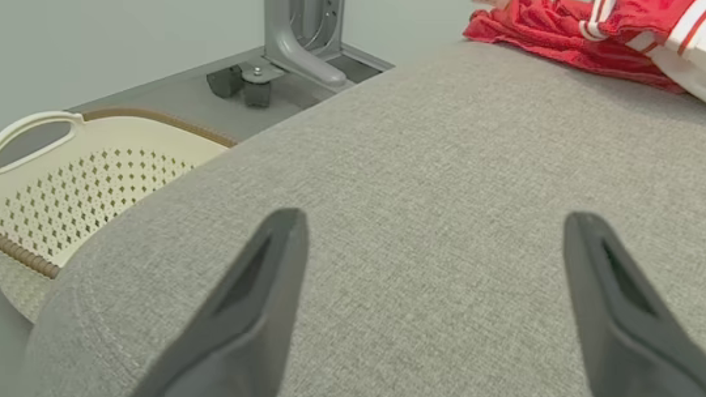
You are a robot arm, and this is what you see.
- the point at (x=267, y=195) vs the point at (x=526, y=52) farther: the point at (x=526, y=52)
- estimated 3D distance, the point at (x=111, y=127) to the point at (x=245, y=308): 701mm
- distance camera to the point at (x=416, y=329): 246mm
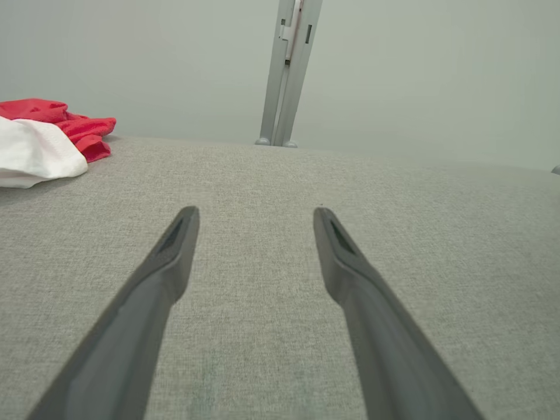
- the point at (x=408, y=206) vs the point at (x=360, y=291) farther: the point at (x=408, y=206)
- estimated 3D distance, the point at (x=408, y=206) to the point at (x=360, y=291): 273mm
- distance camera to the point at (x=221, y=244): 222mm
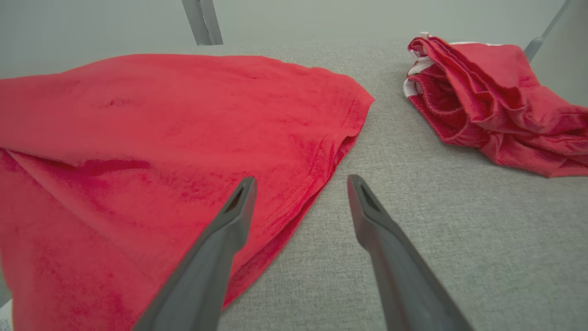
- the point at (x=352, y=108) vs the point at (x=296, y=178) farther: the point at (x=352, y=108)
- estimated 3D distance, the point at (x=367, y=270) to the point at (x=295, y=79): 181mm
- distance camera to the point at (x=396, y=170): 176mm
